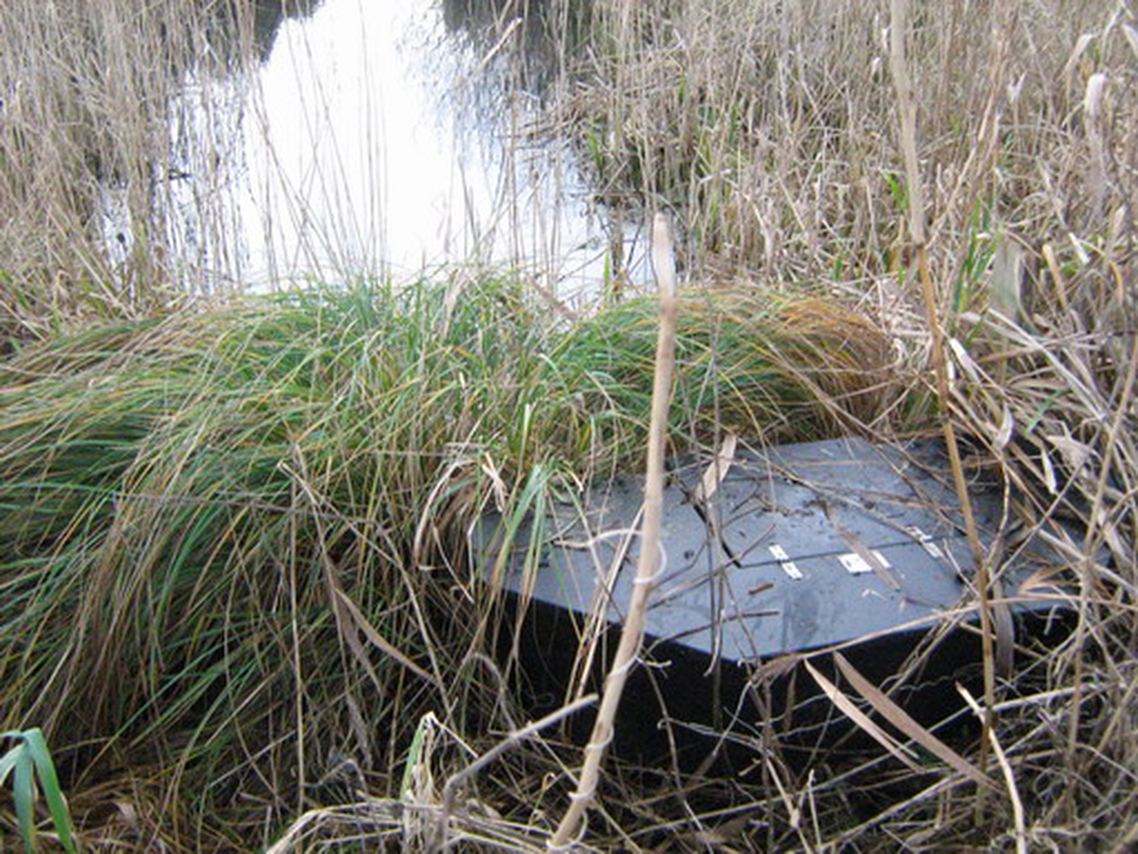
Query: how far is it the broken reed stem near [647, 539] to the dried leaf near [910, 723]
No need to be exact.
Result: 0.5 m
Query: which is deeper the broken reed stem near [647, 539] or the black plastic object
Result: the black plastic object
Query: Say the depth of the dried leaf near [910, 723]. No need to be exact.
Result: 1.4 m
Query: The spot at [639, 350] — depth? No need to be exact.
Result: 2.2 m
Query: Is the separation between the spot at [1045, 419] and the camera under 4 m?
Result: yes
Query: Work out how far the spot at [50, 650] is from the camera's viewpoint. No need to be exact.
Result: 1.8 m
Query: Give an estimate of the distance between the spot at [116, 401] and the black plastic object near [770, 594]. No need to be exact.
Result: 0.9 m
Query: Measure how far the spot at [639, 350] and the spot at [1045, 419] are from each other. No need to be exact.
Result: 0.6 m
